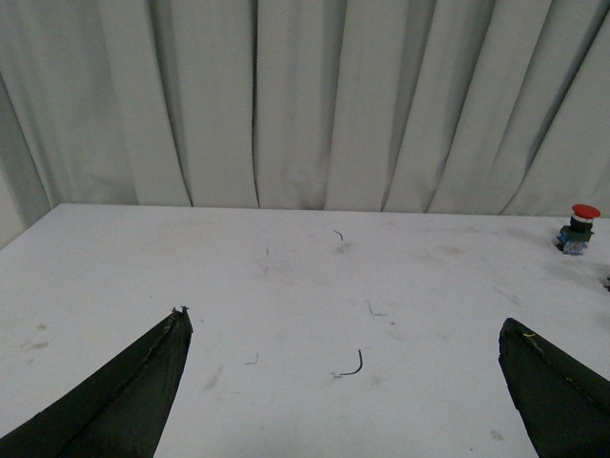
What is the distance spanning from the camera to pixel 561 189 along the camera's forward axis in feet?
2.219

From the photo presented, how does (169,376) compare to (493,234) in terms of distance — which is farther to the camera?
(493,234)

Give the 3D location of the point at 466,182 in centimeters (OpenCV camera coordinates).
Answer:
(28.0, -9.0, 66.0)

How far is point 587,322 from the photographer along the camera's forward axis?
1.568 feet

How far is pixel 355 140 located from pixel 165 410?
561 mm

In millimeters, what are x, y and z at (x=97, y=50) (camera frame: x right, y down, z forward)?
(-297, -262, 537)

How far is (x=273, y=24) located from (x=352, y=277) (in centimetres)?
36.3

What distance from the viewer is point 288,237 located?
0.625m

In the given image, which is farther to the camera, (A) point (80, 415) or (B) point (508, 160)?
(B) point (508, 160)

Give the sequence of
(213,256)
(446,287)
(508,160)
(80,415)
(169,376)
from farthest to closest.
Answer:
(508,160), (213,256), (446,287), (169,376), (80,415)

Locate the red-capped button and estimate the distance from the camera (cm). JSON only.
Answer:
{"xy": [579, 230], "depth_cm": 59.3}

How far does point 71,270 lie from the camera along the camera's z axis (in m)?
0.530

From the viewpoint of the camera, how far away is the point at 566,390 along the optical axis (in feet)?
0.252

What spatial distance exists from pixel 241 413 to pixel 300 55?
1.512 ft

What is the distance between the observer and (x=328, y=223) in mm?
667

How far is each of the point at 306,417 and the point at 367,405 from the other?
2.39 inches

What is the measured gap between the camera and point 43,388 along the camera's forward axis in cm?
36.7

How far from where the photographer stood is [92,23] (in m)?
0.518
